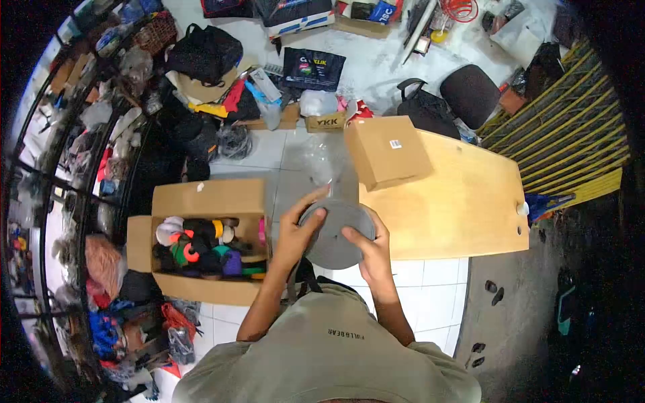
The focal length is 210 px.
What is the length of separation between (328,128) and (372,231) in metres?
1.43

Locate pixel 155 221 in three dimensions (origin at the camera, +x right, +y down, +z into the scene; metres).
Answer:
(-0.870, 0.056, 0.841)

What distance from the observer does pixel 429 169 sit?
2.462 feet

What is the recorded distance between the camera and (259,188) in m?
0.90

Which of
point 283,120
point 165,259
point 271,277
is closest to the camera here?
point 271,277

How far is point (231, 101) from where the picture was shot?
1.17 meters

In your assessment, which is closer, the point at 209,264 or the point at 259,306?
the point at 259,306

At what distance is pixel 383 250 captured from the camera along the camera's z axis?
0.35 metres

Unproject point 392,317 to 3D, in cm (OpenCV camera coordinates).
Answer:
(14.1, 21.1, 35.2)

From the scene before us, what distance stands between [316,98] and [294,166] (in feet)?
1.86

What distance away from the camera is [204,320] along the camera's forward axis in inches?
52.32

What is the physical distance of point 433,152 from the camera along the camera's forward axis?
30.23 inches

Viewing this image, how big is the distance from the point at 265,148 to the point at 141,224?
1.14 m

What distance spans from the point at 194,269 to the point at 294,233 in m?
0.85

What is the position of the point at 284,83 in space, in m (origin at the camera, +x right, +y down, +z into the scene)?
(-0.264, -0.948, 1.319)

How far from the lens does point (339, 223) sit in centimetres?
35.6

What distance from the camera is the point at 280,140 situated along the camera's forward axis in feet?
5.38

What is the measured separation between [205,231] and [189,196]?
18.9 cm

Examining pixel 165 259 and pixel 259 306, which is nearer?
pixel 259 306

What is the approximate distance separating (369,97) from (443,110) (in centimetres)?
66.0

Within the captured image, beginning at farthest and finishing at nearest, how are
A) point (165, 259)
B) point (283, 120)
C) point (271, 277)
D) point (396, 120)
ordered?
1. point (283, 120)
2. point (165, 259)
3. point (396, 120)
4. point (271, 277)

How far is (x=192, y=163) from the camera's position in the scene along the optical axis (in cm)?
142.1
